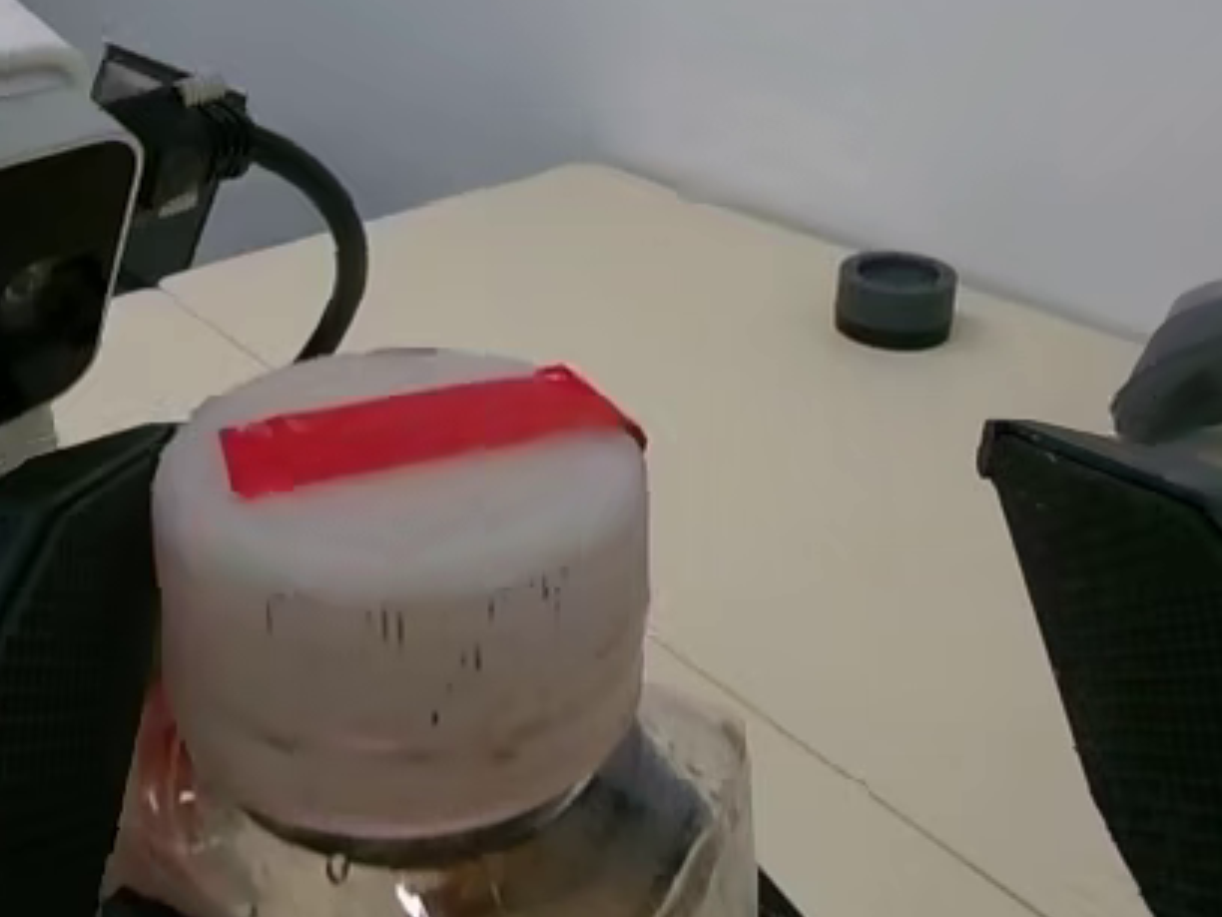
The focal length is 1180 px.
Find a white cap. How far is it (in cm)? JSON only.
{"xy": [408, 645], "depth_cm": 8.7}
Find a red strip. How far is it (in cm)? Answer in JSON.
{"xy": [348, 439], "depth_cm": 8.8}
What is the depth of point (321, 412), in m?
0.090
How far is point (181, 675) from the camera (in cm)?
9.0
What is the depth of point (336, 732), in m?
0.090
